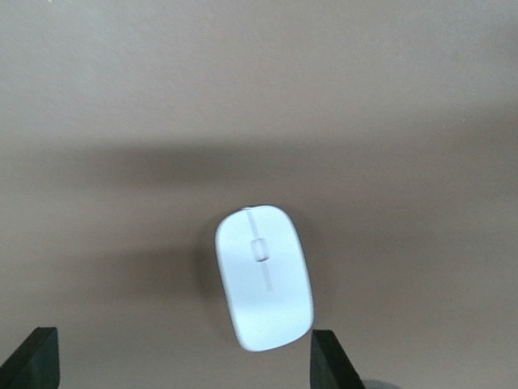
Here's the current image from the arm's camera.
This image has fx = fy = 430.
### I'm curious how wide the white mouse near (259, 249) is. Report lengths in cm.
6.0 centimetres.

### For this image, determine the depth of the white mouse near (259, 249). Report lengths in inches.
11.7 inches.

